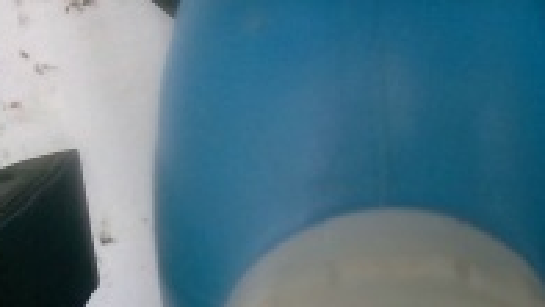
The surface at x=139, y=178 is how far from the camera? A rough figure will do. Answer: About 0.30 m
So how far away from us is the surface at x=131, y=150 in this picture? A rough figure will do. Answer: About 0.30 m
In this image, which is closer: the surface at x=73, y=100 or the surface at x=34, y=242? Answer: The surface at x=34, y=242
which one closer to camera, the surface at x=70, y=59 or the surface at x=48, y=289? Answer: The surface at x=48, y=289
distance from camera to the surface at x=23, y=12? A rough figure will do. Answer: About 0.29 m
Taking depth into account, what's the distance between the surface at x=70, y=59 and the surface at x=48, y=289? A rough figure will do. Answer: About 0.21 m
